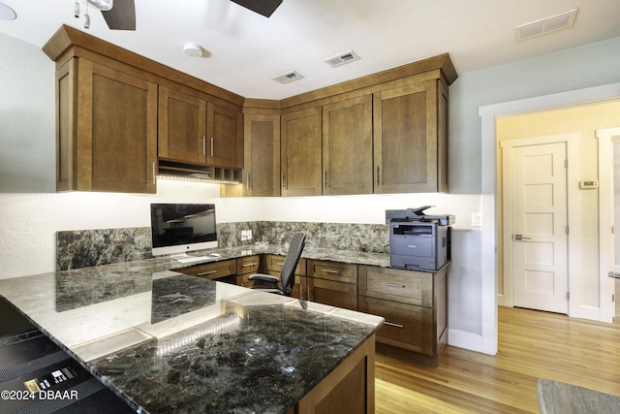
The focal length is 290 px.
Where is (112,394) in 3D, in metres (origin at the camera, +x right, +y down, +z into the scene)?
(-0.66, 0.62, 0.98)

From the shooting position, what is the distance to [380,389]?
85.9 inches

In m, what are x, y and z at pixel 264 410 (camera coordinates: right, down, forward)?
(-0.10, 0.46, 0.67)

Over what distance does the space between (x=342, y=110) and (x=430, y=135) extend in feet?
3.10

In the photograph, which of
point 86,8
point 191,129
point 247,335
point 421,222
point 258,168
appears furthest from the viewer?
point 258,168

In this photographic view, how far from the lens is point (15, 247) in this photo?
2.12m

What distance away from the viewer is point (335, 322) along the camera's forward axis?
1.21 meters

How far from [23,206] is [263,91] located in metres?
2.31

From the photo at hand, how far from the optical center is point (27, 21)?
6.45ft

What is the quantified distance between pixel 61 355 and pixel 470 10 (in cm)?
289

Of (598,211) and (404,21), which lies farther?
(598,211)

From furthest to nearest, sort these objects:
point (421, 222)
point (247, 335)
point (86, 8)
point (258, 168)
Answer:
1. point (258, 168)
2. point (421, 222)
3. point (86, 8)
4. point (247, 335)

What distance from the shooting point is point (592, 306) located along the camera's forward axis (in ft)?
11.4

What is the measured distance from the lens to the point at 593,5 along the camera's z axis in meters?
1.86

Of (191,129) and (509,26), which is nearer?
(509,26)

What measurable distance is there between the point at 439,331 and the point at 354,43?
8.03ft

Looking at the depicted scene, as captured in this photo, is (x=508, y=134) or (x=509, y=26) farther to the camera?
(x=508, y=134)

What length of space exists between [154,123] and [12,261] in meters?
1.45

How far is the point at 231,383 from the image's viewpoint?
2.54 ft

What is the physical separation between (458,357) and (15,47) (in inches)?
170

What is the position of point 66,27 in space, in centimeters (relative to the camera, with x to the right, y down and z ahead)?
(-167, -123, 202)

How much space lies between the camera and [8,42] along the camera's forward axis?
2117mm

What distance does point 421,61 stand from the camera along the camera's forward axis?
2.56 meters
